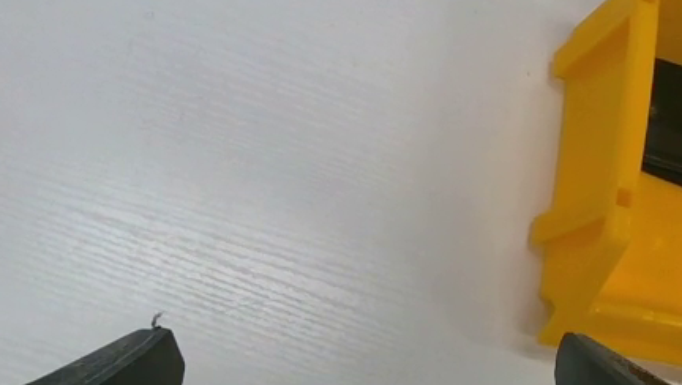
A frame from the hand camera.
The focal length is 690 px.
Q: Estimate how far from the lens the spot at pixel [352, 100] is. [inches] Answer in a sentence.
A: The z-distance from the camera to the spot at pixel [352, 100] is 13.0 inches.
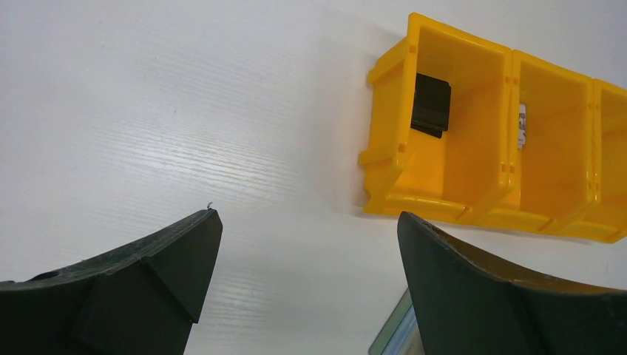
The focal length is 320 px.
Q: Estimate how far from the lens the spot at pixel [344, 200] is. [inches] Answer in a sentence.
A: The z-distance from the camera to the spot at pixel [344, 200] is 12.9 inches.
